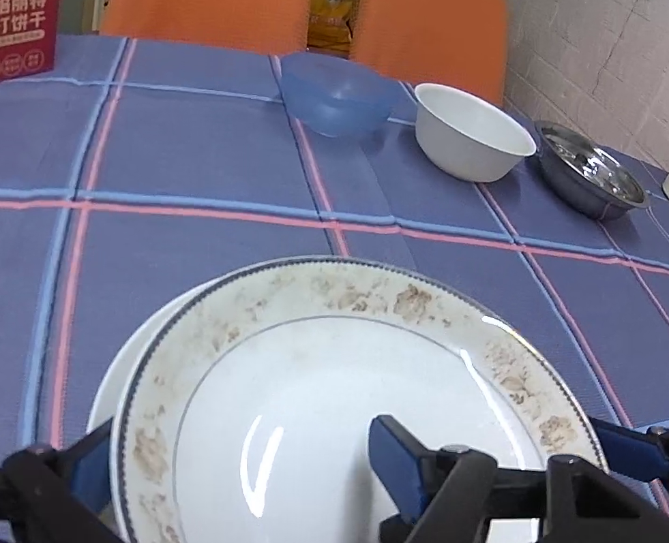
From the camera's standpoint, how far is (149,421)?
12.5cm

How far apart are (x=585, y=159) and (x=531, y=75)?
0.781 metres

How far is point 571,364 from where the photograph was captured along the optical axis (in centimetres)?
28.7

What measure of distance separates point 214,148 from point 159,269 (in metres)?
0.128

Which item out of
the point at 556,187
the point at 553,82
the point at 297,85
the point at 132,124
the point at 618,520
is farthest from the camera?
the point at 553,82

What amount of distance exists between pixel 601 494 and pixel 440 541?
0.037m

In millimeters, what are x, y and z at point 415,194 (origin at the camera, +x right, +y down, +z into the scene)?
(60, -57, 370)

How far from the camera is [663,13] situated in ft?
2.451

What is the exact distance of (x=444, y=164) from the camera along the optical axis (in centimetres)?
40.5

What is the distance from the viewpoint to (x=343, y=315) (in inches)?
7.72

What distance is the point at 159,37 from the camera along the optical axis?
2.616ft

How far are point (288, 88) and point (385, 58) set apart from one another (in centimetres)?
65.6

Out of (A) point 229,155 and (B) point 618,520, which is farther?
(A) point 229,155

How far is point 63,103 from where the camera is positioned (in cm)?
32.5

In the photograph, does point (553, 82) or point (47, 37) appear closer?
point (47, 37)

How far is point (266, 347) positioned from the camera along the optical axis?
176 millimetres

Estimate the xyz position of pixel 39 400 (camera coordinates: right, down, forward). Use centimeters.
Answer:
(-11.2, 4.9, 16.7)

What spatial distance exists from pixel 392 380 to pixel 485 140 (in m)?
0.336

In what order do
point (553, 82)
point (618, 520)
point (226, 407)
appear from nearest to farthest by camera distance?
point (618, 520)
point (226, 407)
point (553, 82)

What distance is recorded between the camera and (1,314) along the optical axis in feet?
0.614

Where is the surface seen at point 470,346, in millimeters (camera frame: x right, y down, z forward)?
(56, 30, 201)

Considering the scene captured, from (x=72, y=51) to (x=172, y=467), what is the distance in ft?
1.389

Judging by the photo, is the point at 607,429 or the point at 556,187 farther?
the point at 556,187
